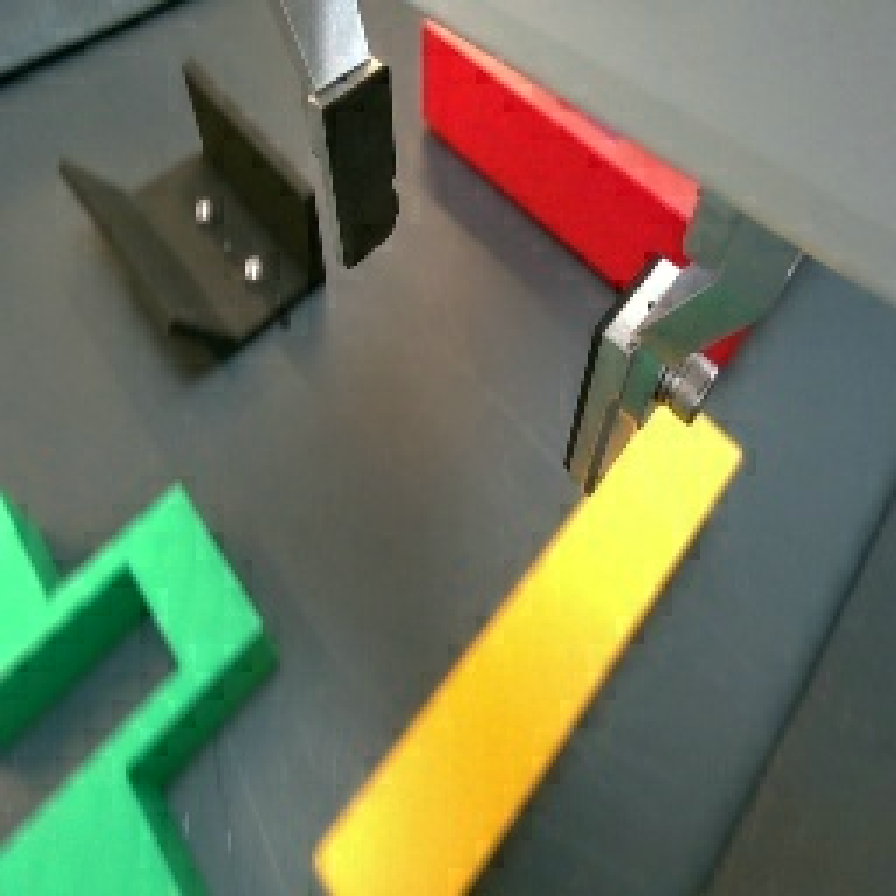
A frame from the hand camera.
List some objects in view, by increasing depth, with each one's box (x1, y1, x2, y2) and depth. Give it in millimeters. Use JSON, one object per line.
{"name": "yellow rectangular block", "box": [315, 410, 742, 896], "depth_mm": 170}
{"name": "green plastic block", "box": [0, 486, 273, 896], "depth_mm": 170}
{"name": "red rectangular block", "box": [424, 21, 696, 290], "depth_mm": 290}
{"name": "black metal bracket", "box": [63, 63, 326, 354], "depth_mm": 314}

